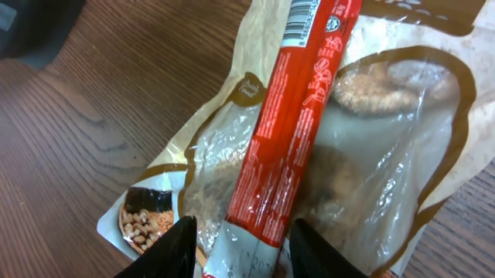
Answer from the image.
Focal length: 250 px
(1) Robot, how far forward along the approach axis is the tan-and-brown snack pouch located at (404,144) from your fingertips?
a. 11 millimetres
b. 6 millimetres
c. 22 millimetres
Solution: c
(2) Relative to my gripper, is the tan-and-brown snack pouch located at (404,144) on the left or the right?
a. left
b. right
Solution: b
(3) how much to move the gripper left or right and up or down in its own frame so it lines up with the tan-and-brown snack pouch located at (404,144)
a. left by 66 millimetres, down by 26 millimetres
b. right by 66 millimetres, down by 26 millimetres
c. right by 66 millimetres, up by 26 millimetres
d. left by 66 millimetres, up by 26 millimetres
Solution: c
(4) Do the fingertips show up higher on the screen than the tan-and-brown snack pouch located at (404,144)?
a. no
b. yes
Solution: a
